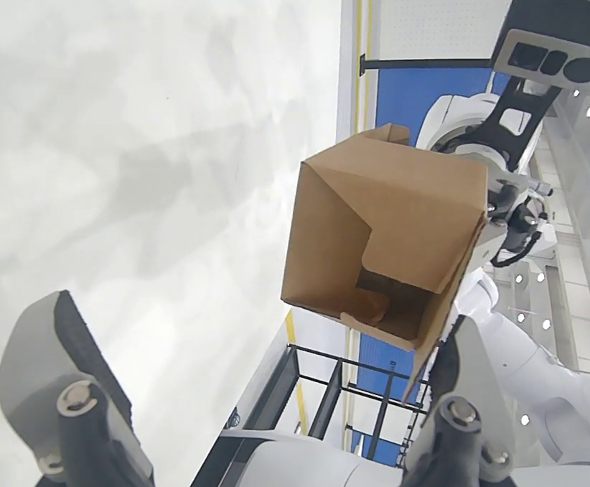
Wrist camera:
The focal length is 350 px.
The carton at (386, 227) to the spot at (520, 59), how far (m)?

0.139 meters

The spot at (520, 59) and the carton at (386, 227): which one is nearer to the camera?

the carton at (386, 227)

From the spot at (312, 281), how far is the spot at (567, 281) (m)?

6.350 meters

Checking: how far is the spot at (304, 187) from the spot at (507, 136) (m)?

0.196 meters

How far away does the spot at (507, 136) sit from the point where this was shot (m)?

0.276 meters

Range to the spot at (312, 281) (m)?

0.190 meters

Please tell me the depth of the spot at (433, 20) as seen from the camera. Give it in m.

2.595 meters

